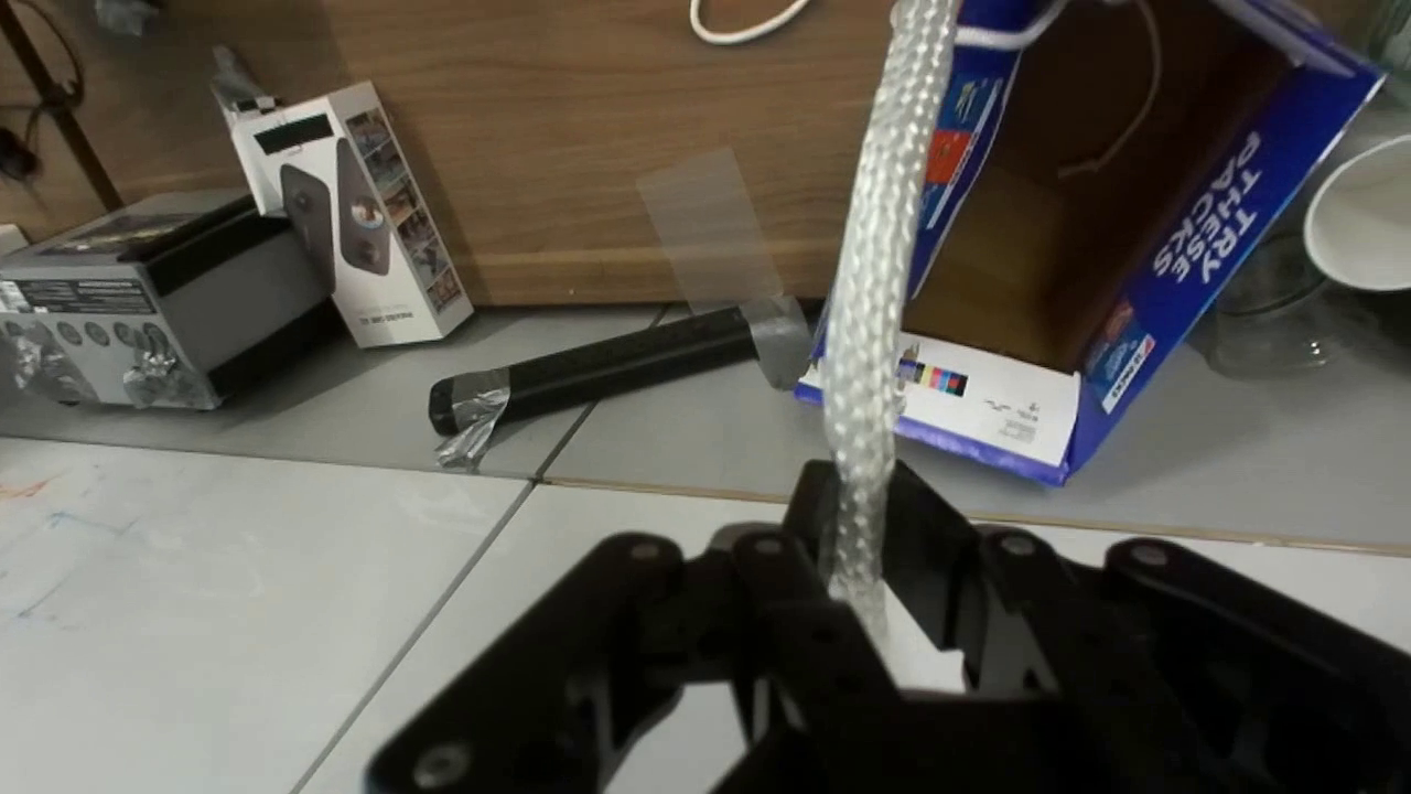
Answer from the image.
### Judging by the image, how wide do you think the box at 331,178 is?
approx. 121 millimeters

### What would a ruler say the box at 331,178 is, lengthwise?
approx. 230 millimeters

